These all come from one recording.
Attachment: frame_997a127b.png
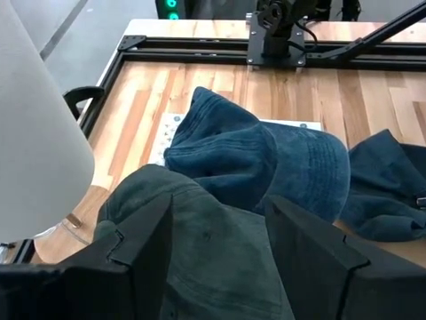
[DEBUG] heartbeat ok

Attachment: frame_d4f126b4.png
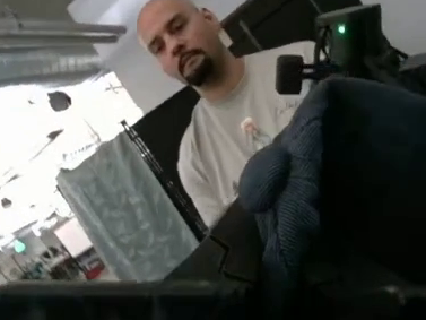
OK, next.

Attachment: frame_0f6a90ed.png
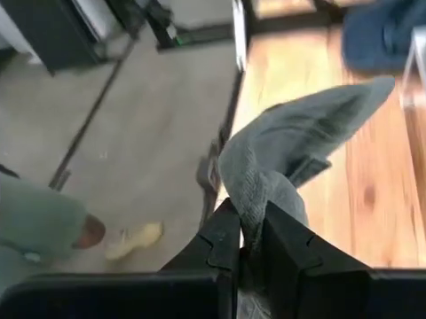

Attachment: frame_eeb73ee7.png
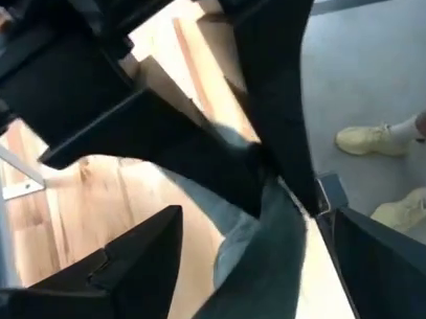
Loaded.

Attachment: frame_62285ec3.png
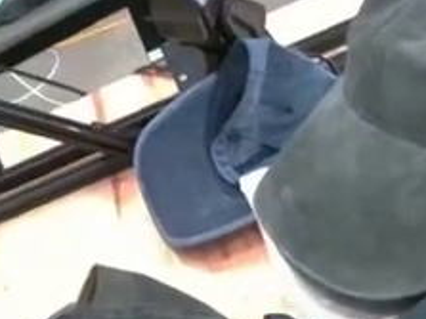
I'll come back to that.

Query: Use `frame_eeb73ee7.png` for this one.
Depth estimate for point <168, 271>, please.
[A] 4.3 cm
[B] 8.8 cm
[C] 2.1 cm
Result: [B]
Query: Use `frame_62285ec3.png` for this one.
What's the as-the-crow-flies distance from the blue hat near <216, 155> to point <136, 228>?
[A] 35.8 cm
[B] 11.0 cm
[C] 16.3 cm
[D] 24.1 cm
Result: [B]
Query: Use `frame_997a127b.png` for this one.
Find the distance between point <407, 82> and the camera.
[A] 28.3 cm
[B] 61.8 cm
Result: [B]
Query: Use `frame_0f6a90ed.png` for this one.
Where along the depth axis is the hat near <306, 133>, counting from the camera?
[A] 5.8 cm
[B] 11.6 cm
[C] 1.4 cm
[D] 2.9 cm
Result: [B]
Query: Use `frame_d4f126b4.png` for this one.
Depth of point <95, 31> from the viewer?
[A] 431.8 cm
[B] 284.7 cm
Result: [B]
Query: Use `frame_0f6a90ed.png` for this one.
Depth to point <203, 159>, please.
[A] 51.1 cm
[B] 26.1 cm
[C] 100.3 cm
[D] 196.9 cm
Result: [A]
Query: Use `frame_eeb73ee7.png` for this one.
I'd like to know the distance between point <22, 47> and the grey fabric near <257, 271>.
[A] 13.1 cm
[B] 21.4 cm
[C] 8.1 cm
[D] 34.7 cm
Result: [C]
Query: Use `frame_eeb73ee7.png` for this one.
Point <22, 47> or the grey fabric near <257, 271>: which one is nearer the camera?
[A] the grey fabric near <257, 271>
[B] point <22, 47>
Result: [B]
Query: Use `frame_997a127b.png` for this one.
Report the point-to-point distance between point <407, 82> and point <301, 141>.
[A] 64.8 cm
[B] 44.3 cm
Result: [B]
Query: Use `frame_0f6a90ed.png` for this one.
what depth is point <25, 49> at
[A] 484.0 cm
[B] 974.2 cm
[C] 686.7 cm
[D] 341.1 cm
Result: [D]
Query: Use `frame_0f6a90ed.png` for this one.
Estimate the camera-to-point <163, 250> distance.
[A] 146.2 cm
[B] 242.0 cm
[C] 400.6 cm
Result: [A]
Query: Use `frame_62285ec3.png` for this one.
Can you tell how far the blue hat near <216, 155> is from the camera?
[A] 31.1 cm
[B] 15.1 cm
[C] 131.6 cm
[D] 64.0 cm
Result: [D]
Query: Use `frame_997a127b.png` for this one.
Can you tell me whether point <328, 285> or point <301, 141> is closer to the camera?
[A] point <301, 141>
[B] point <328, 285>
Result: [B]
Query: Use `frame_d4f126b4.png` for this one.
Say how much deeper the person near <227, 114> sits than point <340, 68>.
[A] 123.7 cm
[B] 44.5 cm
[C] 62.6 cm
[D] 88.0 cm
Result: [B]
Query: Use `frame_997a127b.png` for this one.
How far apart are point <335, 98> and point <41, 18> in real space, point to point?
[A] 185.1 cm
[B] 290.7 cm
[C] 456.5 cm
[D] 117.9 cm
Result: [B]
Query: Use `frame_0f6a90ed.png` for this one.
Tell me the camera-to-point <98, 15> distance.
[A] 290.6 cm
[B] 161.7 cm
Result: [A]
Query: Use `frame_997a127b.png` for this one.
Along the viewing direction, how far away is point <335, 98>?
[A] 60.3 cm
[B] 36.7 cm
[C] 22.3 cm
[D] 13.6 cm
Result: [A]
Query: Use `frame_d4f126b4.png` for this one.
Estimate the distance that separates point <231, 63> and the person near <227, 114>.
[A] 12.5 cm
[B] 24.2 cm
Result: [A]
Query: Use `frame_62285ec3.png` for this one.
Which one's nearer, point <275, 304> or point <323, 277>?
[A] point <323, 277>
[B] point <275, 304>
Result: [A]
